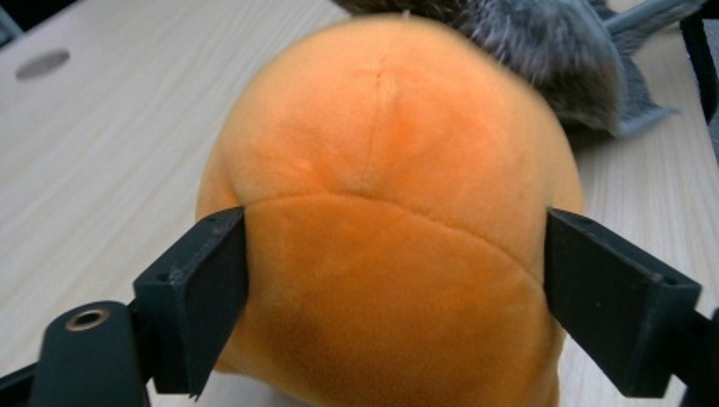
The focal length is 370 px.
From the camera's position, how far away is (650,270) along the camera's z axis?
61 millimetres

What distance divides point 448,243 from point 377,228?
1.5cm

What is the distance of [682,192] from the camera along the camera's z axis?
17.2 cm

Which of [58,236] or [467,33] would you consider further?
[58,236]

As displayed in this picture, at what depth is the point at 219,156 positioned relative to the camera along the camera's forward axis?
0.095 metres

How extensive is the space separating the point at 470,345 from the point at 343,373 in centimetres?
2.8

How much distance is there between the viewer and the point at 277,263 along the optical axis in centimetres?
8.4

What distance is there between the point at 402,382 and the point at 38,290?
207 mm

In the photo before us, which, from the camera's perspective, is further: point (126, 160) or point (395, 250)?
point (126, 160)

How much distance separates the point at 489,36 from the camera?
0.101 metres

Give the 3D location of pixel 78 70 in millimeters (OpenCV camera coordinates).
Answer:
(-257, -122, 335)

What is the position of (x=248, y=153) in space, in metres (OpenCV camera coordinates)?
(-0.026, -0.012, 0.088)

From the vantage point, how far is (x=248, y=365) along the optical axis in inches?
3.66

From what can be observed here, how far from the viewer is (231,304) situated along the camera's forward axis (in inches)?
3.08

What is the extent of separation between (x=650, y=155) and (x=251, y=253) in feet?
0.675

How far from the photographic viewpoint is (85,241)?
0.204 metres

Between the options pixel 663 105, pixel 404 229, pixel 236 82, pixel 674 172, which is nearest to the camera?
pixel 404 229

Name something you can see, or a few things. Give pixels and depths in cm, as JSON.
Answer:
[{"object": "plush ball", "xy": [390, 170], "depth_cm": 7.9}]
